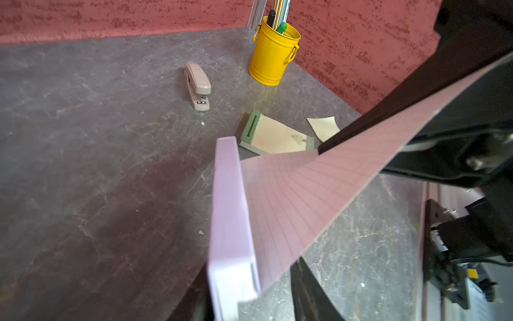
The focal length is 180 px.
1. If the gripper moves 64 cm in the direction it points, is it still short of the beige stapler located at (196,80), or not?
no
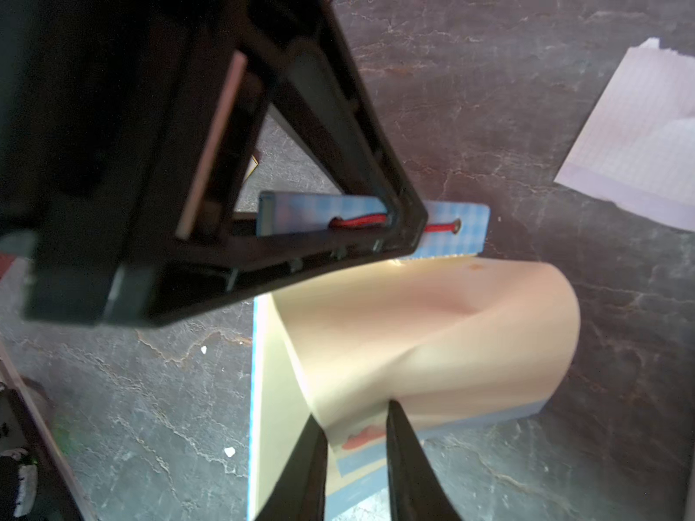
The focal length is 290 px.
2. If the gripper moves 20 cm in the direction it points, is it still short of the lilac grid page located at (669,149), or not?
no
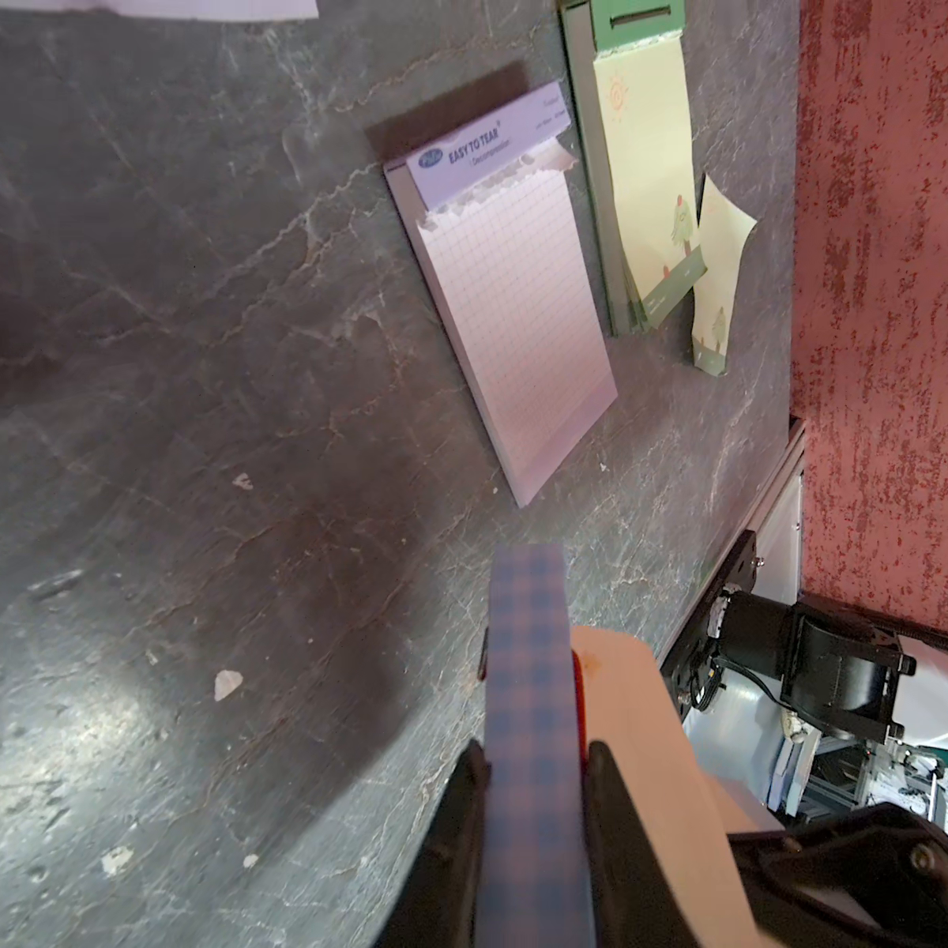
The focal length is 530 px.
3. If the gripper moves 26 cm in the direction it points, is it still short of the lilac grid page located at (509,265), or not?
no
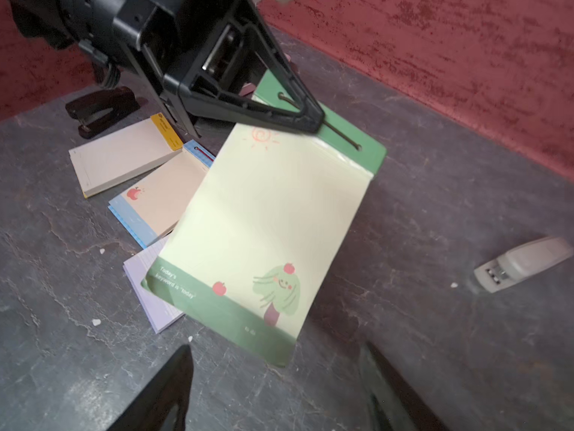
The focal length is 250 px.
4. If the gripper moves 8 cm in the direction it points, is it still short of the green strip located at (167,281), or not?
no
